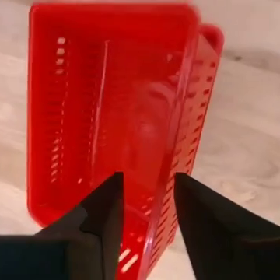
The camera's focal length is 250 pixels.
**Question:** What vertical offset, in the gripper frame, lies between the tilted red basket at (x=110, y=109) and the gripper's approach axis? Use a full sentence.
**Answer:** Viewed through the wrist-mounted camera, the tilted red basket at (x=110, y=109) is displaced vertically from the gripper's boresight by 0.8 centimeters up.

**Question:** how much further does the gripper need to advance to be level with the tilted red basket at (x=110, y=109)
Use a full sentence.
**Answer:** In the pointing direction, the distance still to close between the jaws and the tilted red basket at (x=110, y=109) is 11.9 centimeters.

**Question:** Does the tilted red basket at (x=110, y=109) lie left or right of the jaws? Use a full sentence.
**Answer:** In the photo, the tilted red basket at (x=110, y=109) is found to the left of the gripper.

